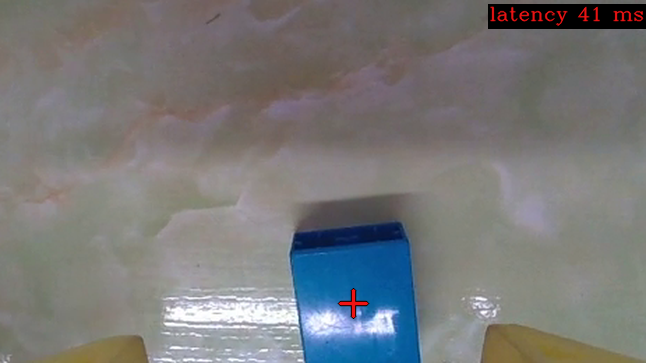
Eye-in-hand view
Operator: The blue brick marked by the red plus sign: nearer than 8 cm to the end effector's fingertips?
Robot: Yep
